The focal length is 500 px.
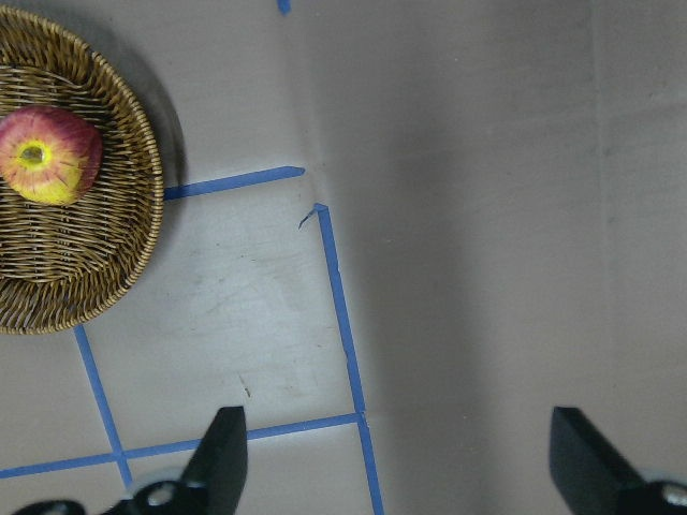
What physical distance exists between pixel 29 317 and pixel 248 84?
0.888ft

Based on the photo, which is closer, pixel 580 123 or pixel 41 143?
pixel 41 143

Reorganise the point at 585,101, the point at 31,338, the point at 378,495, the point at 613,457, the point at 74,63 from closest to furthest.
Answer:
the point at 613,457
the point at 74,63
the point at 585,101
the point at 31,338
the point at 378,495

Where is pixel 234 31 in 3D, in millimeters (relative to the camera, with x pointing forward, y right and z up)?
(396, -91, 180)

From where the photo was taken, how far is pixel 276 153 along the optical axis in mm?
419

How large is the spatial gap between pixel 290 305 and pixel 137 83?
225 mm

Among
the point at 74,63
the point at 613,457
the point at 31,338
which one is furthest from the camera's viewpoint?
the point at 31,338

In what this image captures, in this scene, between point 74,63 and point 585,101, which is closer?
point 74,63

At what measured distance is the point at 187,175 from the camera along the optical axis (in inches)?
16.59

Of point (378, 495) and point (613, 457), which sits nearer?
point (613, 457)

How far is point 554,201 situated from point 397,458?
0.935 feet

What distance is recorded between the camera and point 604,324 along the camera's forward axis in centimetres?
45.8

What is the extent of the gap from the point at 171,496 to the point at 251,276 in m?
0.35

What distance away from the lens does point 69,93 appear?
15.74 inches

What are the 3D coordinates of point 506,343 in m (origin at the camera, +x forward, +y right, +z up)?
(0.461, 0.147, -0.081)

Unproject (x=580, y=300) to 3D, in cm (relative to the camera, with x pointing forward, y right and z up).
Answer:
(45.3, 21.1, -4.1)

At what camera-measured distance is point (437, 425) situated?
48.0 cm

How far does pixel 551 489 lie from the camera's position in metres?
0.50

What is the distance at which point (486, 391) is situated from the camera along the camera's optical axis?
1.548ft

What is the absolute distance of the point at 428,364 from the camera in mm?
465

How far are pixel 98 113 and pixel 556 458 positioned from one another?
0.41 meters

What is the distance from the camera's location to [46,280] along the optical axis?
1.431ft

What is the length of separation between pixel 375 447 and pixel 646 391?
0.27 m
